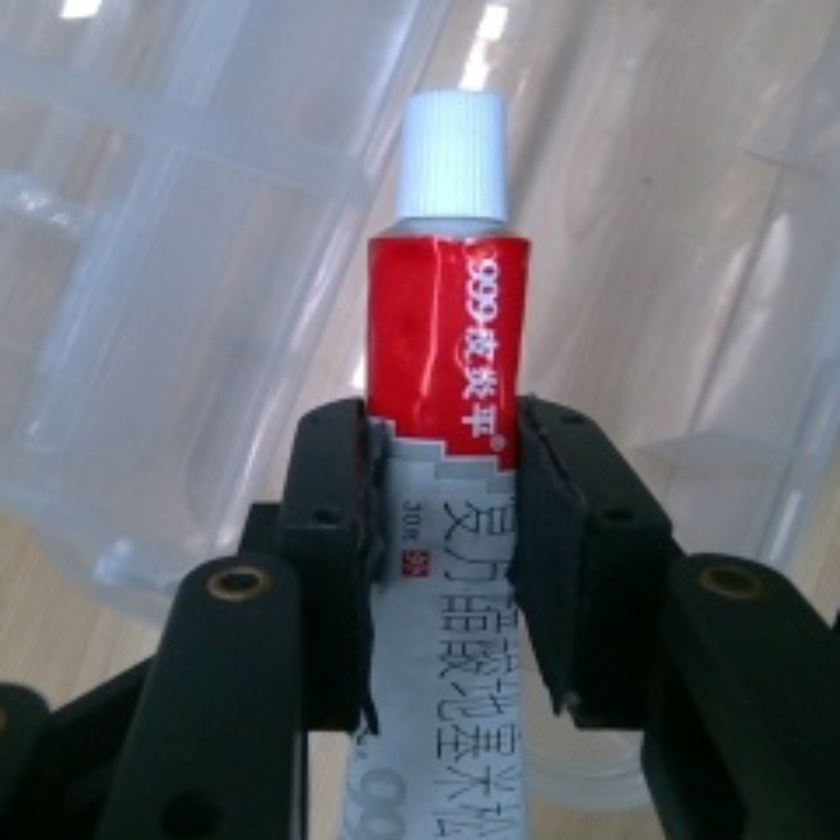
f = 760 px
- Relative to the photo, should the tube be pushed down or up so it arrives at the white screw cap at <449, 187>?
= up
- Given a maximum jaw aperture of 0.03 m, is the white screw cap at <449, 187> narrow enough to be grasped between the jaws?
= Yep
